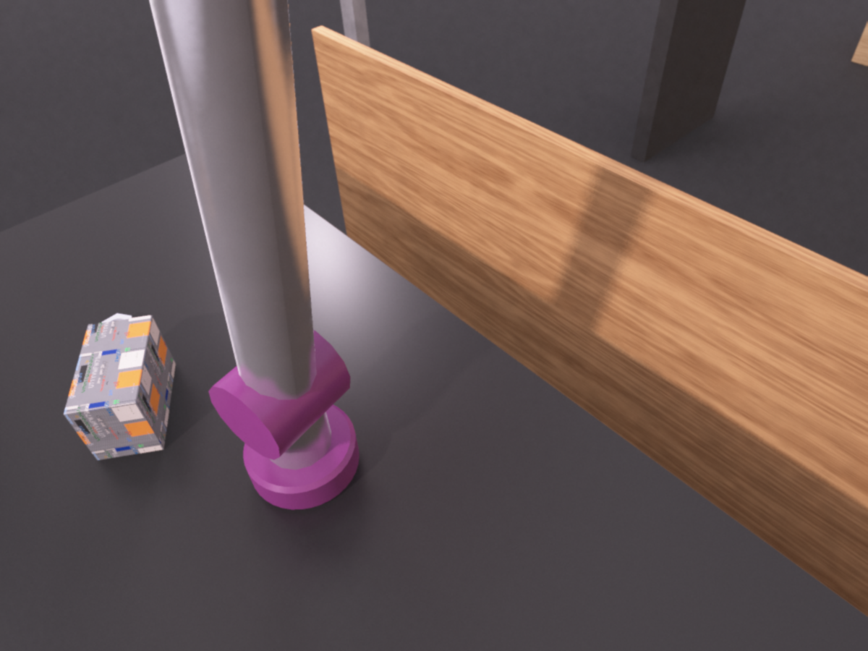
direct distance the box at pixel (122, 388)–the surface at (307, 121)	85.8 inches
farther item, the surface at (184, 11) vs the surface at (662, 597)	the surface at (662, 597)
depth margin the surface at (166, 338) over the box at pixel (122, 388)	5.8 inches
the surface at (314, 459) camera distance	22.6 inches
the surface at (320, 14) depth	132.1 inches
